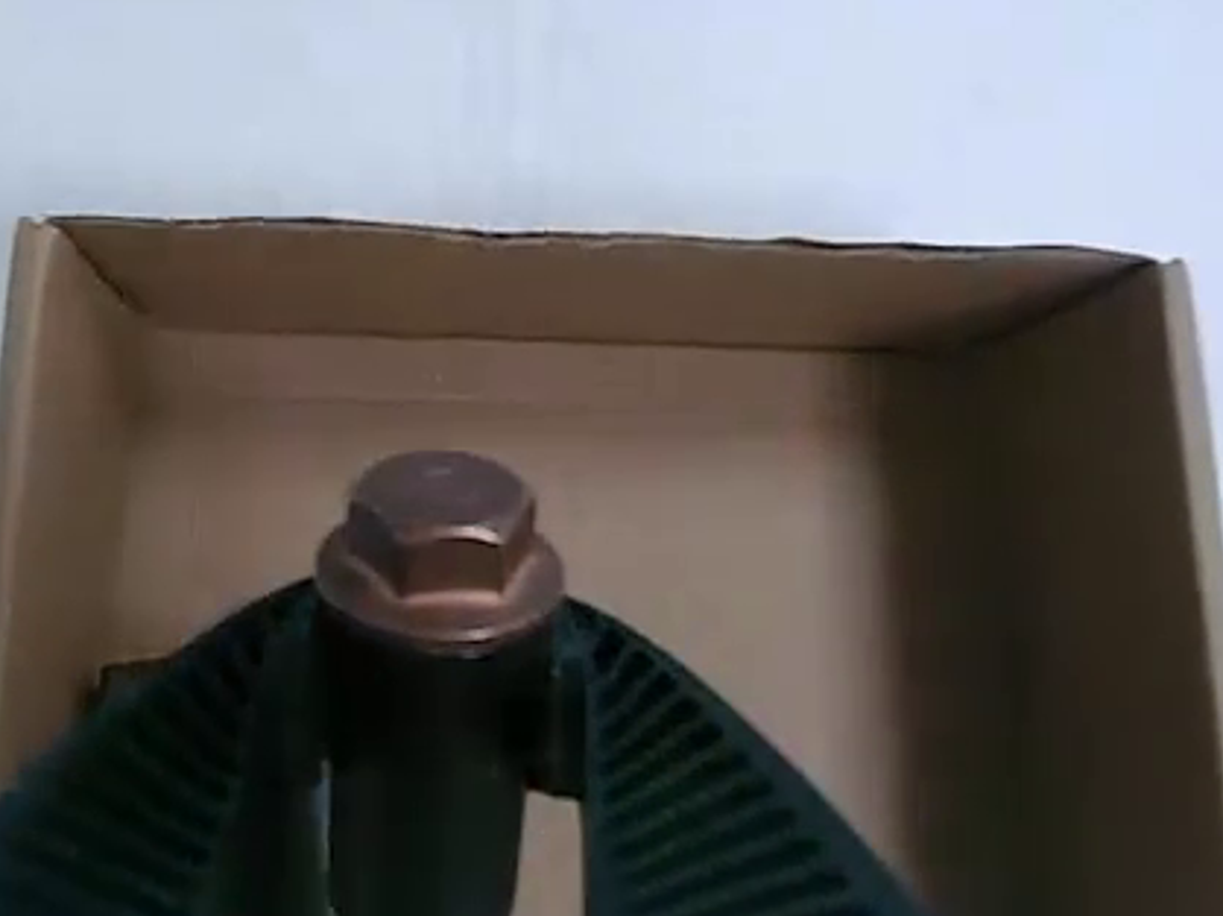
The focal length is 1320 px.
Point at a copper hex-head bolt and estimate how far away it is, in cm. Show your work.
Location: (440, 563)
Endpoints: (320, 550), (554, 550)
Span in pixels = 554 - 320 = 234 px
True span ≈ 2.2 cm
Distance = focal length × true span / span in pixels = 1320 × 2.2 / 234 = 12.4 cm
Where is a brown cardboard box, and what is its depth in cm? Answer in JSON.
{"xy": [896, 484], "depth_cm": 21.3}
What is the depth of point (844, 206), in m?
0.23
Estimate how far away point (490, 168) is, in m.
0.22
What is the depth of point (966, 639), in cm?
20.8
